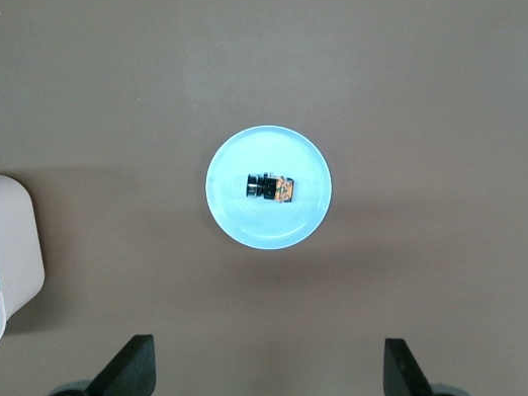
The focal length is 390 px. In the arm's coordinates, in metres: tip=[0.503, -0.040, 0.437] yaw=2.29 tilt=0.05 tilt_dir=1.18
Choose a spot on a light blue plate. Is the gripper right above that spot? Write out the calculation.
Light blue plate: at (259, 223)
Spot straight below the gripper: (281, 199)
Error right in the picture ~ -0.035 m
Error up in the picture ~ -0.040 m
Picture right, in the arm's axes = (cos(yaw), sin(yaw)) = (cos(2.29), sin(2.29)) = (-0.659, 0.752)
Picture up, in the arm's axes = (-sin(yaw), cos(yaw)) = (-0.752, -0.659)
Move = error right * picture right + error up * picture up = -0.035 * (-0.659, 0.752) + (-0.040) * (-0.752, -0.659) = (0.053, 0.000) m
Goal = tip + move = (0.503, -0.040) + (0.053, 0.000) = (0.556, -0.040) m
Length of the move = sqrt(0.053**2 + 0.000**2) = 0.053 m
Lined up (within 0.02 m)? 0.053 >= 0.02, so no
